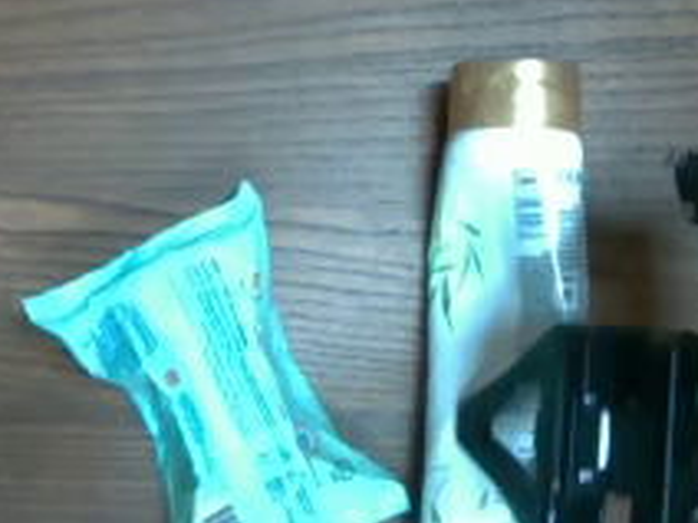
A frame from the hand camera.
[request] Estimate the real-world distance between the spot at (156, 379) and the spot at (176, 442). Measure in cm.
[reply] Approx. 2.2 cm.
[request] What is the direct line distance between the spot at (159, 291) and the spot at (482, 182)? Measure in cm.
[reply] Approx. 11.4 cm.
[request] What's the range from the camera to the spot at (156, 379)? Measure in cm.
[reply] Approx. 35.8 cm.
